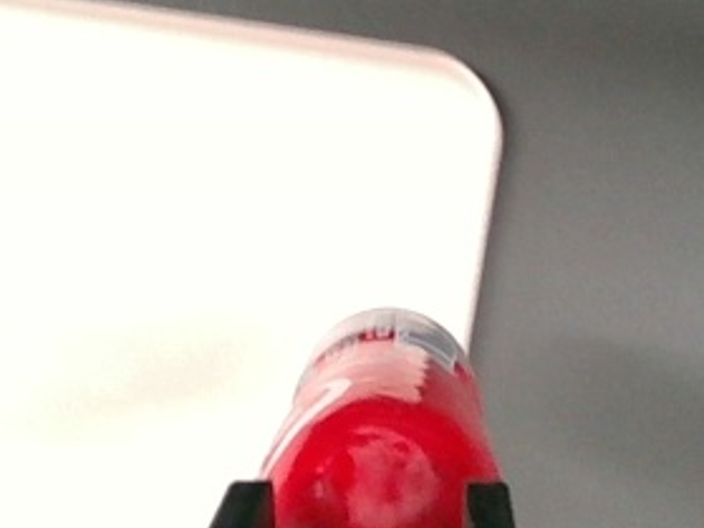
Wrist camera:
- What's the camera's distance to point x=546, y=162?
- approx. 41.7 cm
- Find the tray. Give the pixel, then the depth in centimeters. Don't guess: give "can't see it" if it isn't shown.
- x=49, y=276, 45.1 cm
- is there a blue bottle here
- no
